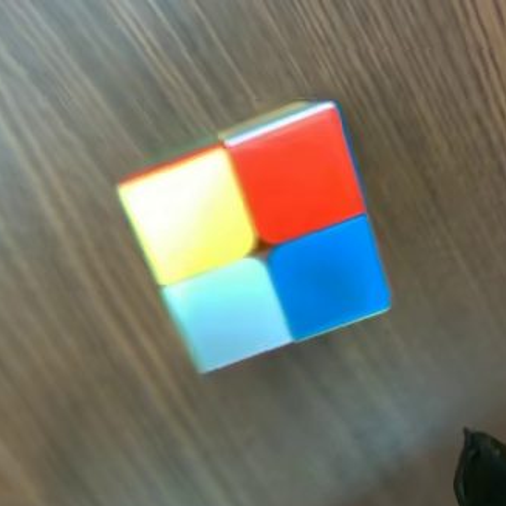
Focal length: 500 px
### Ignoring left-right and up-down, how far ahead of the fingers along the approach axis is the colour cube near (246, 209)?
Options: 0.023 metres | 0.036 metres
0.036 metres

